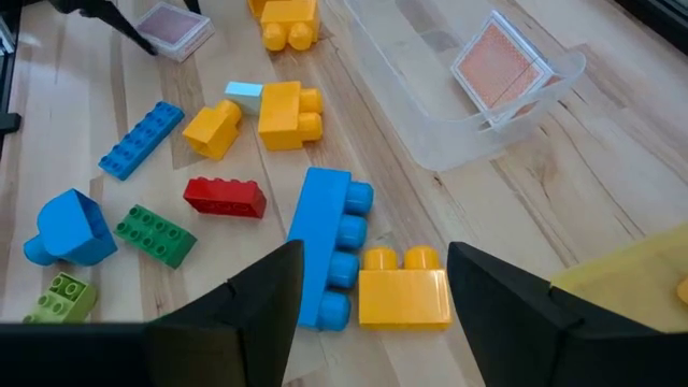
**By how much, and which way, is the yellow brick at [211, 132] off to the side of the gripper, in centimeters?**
13.9 cm to the left

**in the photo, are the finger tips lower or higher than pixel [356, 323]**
higher

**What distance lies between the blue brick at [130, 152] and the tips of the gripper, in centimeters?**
approximately 34.0 cm

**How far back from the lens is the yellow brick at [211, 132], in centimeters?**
approximately 33.5 cm

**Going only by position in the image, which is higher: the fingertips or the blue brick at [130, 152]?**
the blue brick at [130, 152]

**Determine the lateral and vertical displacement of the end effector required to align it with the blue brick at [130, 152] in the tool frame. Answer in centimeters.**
22.9 cm to the left; 2.7 cm down

